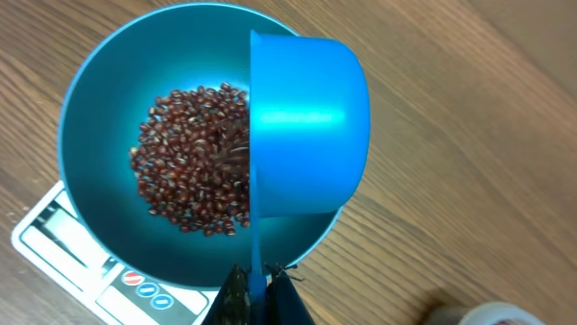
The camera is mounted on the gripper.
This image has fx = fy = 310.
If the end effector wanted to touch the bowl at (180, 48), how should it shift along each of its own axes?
The gripper should go 6.0cm to the left, 5.9cm up and 15.7cm forward.
